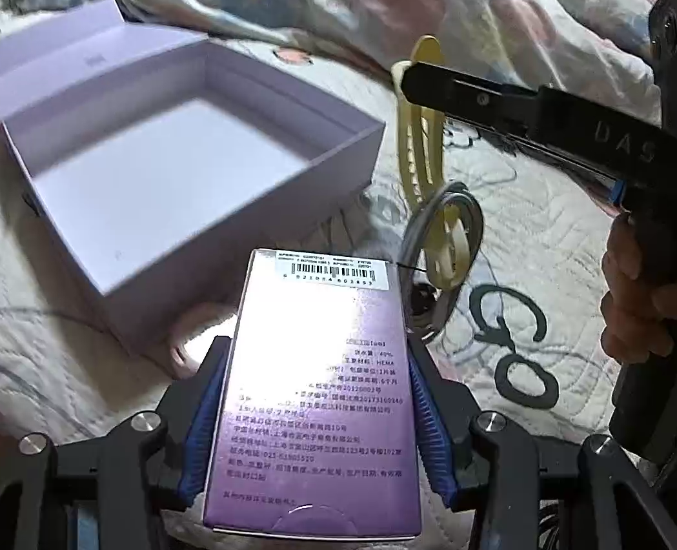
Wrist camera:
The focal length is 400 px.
Which is the far one, the point at column 115, row 432 or the point at column 253, row 281?
Answer:
The point at column 253, row 281, I'd say.
Can you measure the point at column 307, row 279 to the point at column 253, row 281?
Answer:
1.7 centimeters or so.
Looking at this photo, is the point at column 307, row 279 farther from the camera than the point at column 14, row 241?
Answer:
No
the camera and the point at column 254, row 514 less than 5 centimeters apart?
Answer:
No
What's the distance to the point at column 523, row 48 from the camera position?
Answer:
Somewhere near 39.4 centimeters.
